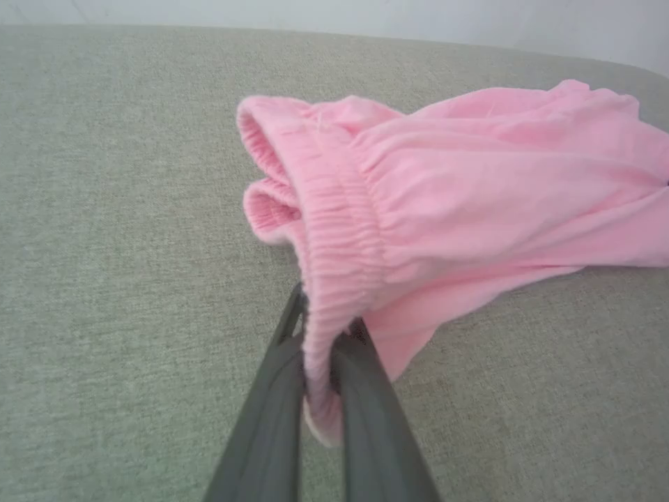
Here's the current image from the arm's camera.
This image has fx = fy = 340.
[request] How far away does the spot at pixel 117,294 sit from the point where this was shot?
A) 14 mm
B) 30 mm
C) 135 mm
D) 63 mm
[reply] C
[request] For this image, is the camera closer to the spot at pixel 562,313 or not, when compared with the spot at pixel 396,371?
A) Yes
B) No
[reply] B
[request] How far is the spot at pixel 67,128 from where the picture was taken?
A) 180 mm
B) 90 mm
C) 363 mm
D) 45 mm
[reply] A
[request] Q: distance between the spot at pixel 228,341 and the spot at pixel 117,294?
A) 32 mm
B) 48 mm
C) 21 mm
[reply] B
